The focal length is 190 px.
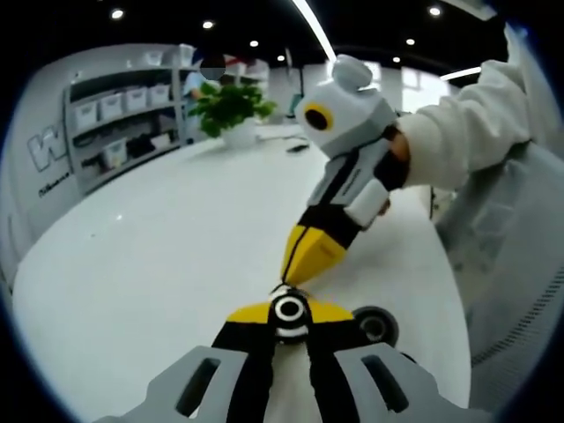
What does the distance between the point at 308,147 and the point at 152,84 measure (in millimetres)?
2584

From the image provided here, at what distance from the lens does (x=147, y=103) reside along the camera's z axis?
4.476ft

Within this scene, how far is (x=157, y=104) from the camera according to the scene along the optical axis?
1468 mm

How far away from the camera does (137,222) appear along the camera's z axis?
27.0 centimetres

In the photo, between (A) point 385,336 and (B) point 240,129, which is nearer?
(A) point 385,336

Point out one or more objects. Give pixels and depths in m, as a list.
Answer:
- metal wheel [289, 310]: 0.116 m

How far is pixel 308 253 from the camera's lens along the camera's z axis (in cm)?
12.2

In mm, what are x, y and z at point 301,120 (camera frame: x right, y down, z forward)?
(14, -88, 155)

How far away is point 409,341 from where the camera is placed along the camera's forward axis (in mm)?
98

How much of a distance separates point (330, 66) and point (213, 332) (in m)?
5.558

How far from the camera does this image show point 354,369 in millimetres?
44

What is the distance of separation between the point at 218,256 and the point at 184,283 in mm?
49

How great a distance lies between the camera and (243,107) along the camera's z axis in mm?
608

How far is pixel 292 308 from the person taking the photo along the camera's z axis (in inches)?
4.58

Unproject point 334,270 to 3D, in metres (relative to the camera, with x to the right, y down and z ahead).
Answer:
(0.046, 0.052, 0.172)

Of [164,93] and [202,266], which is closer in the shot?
[202,266]

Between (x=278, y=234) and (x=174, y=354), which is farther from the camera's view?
(x=278, y=234)

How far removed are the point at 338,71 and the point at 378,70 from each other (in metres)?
5.388
